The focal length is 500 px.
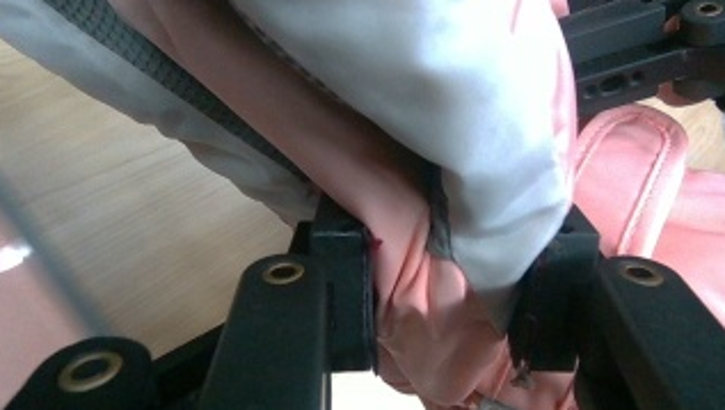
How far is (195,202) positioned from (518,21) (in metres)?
0.21

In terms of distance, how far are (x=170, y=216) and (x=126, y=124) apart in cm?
5.4

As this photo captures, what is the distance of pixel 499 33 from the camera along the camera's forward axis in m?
0.06

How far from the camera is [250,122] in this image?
8.2 centimetres

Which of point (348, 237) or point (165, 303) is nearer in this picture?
point (348, 237)

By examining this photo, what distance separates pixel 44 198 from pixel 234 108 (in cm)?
19.8

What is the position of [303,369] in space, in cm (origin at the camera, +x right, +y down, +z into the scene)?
(-0.6, 1.8, 5.6)

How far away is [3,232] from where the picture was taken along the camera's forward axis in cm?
22.3

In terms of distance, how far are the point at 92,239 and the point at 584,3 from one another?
0.22 metres

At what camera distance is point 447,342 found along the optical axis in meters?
0.09

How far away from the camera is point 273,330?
62mm

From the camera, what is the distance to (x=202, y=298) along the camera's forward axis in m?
0.24

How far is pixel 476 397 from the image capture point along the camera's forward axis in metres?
0.10

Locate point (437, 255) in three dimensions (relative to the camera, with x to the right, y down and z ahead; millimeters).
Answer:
(13, 8, 84)

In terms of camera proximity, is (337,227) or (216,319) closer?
(337,227)

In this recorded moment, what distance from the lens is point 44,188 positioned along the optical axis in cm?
23.5

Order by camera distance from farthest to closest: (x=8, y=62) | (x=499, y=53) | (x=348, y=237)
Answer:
(x=8, y=62), (x=348, y=237), (x=499, y=53)

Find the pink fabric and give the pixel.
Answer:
[703, 248]
